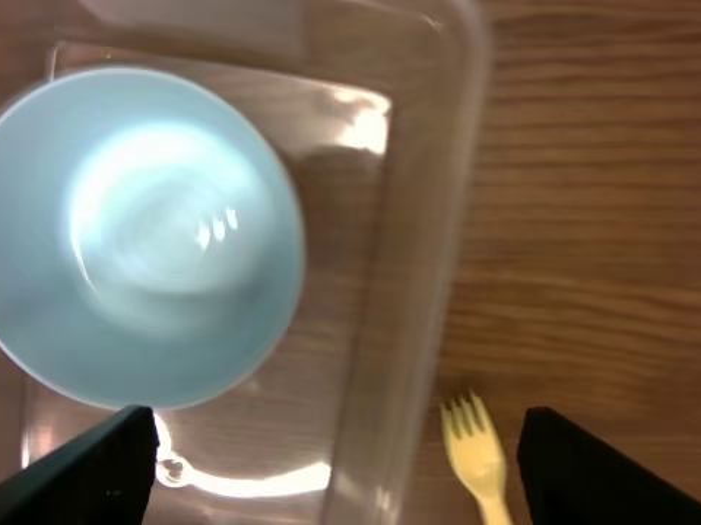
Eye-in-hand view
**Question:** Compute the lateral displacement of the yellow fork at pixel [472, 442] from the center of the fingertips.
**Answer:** About 7.1 centimetres to the right.

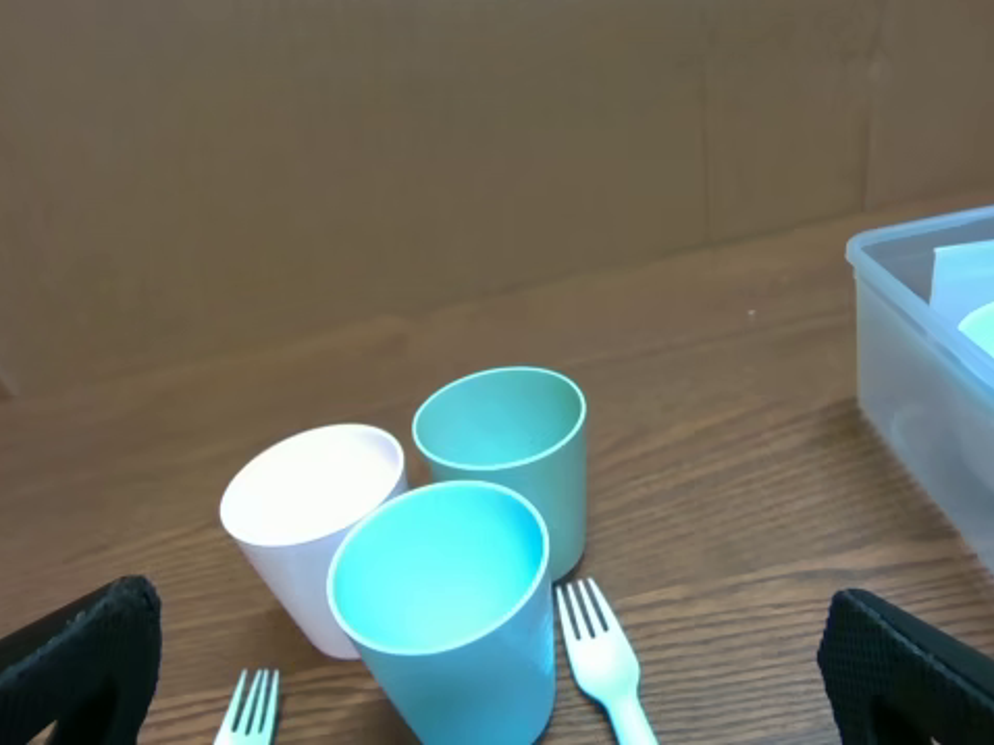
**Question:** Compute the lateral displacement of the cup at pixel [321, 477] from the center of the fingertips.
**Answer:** About 7.8 centimetres to the left.

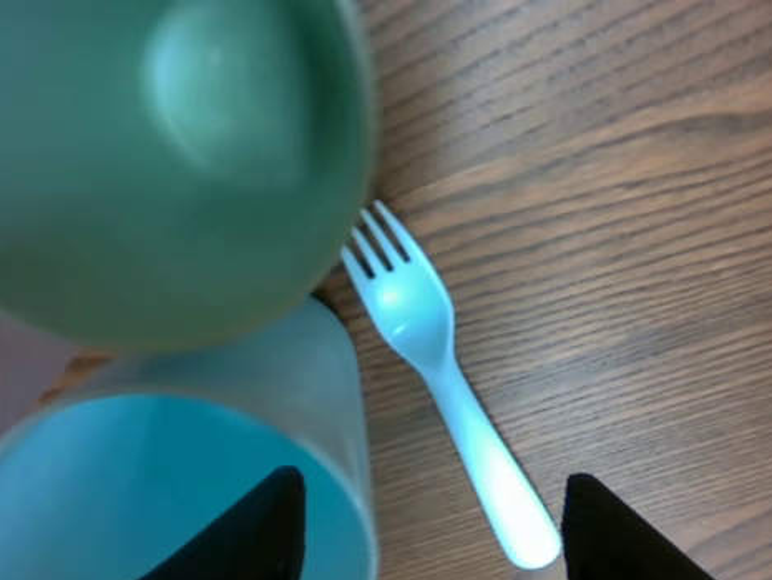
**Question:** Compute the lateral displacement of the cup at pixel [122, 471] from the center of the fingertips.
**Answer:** About 8.0 centimetres to the left.

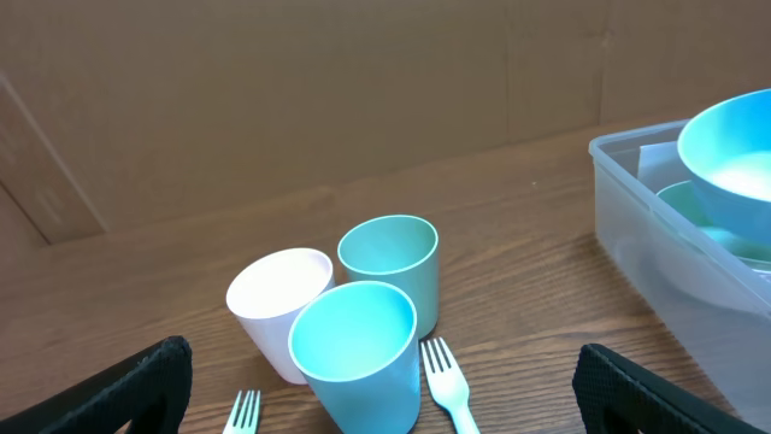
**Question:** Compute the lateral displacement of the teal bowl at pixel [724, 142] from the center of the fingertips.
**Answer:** About 25.6 centimetres to the right.

